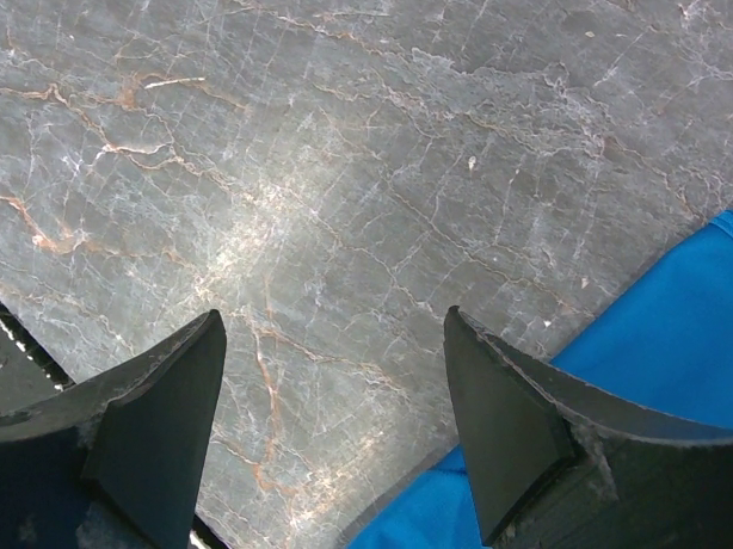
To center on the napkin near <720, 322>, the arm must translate right.
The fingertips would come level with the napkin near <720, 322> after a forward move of 3 centimeters.
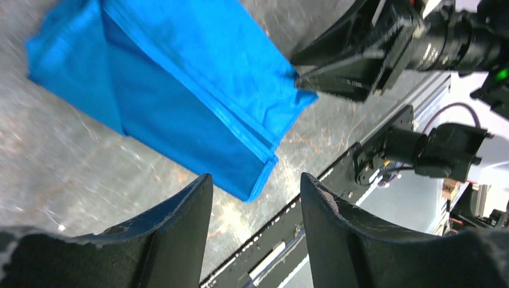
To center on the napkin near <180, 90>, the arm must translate left.
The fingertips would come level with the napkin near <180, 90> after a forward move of 11 centimeters.
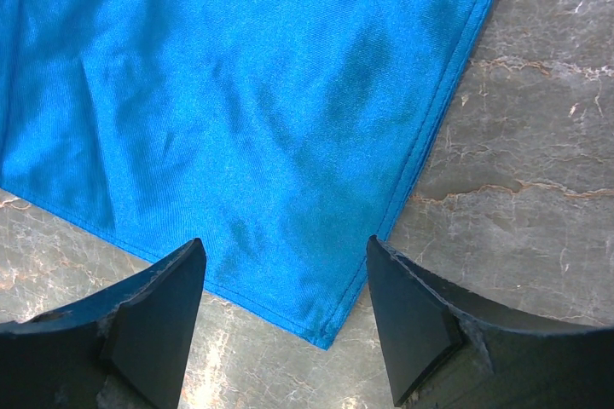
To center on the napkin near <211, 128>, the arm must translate left.
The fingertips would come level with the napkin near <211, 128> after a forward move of 7 centimeters.
